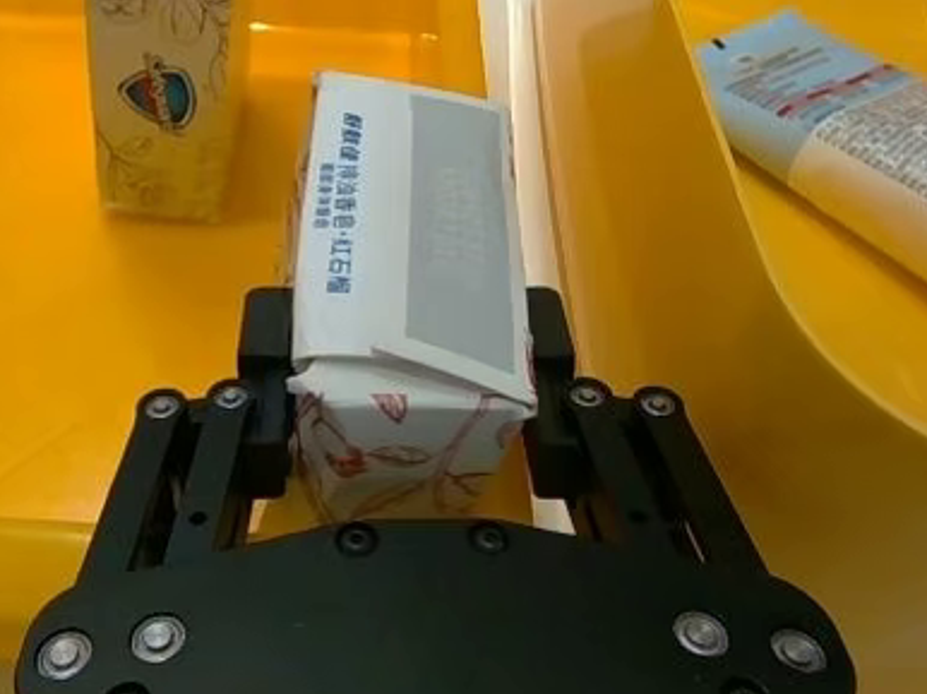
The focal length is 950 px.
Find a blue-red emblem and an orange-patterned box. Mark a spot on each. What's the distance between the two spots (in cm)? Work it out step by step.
Blue-red emblem: at (157, 92), depth ≈ 23.0 cm
Orange-patterned box: at (404, 284), depth ≈ 15.1 cm
Gap in the image plane ≈ 6.9 cm
Depth gap = 23.0 - 15.1 = 7.9 cm
Distance = √(gap in the image plane² + depth gap²) = √(6.9² + 7.9²) = 10.5 cm
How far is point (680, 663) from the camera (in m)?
0.10
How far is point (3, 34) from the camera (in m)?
0.32
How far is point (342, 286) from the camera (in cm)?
15.1
